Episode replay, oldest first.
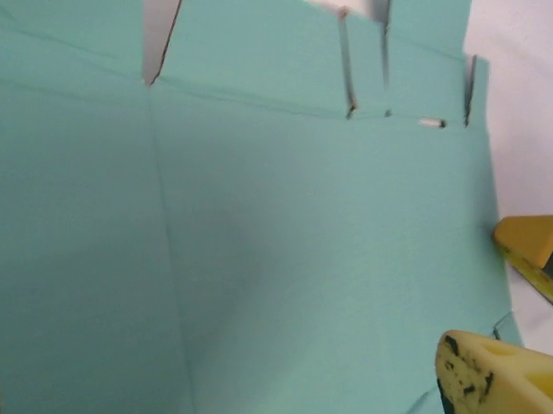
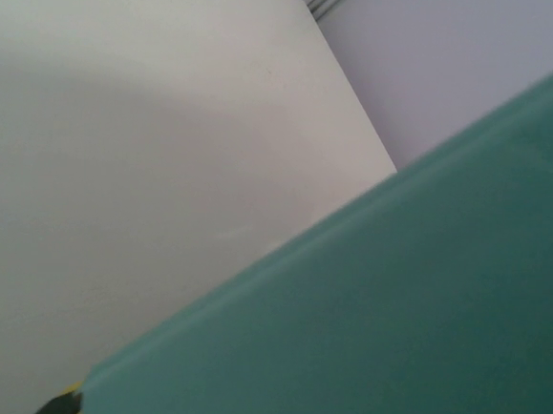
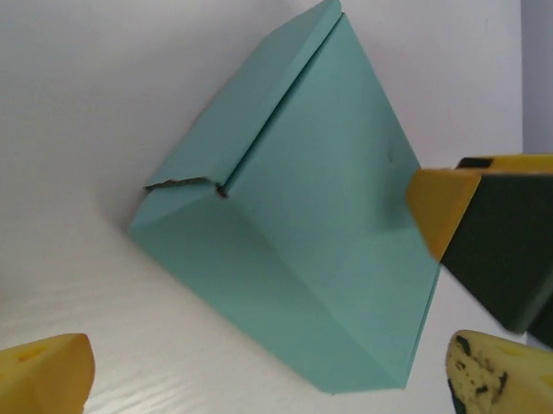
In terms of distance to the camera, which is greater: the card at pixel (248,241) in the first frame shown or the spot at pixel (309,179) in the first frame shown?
the spot at pixel (309,179) in the first frame shown
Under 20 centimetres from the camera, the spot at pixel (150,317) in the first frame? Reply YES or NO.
YES
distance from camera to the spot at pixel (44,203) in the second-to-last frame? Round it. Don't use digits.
eighteen centimetres
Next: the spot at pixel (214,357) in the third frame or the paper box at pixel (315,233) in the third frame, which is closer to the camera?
the paper box at pixel (315,233) in the third frame
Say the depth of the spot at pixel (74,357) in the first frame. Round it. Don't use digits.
eight centimetres
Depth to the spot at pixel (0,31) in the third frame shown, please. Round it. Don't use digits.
ten centimetres
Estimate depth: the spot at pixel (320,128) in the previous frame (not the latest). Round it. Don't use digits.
fifty centimetres
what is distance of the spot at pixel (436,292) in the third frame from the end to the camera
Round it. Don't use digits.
twenty-two centimetres
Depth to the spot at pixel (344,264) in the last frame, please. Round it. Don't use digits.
fourteen centimetres
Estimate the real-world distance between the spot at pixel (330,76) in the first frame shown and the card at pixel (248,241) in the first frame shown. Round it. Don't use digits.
nine centimetres
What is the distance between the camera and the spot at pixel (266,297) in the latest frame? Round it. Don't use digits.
fourteen centimetres
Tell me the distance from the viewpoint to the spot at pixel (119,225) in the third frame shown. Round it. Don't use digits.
thirteen centimetres
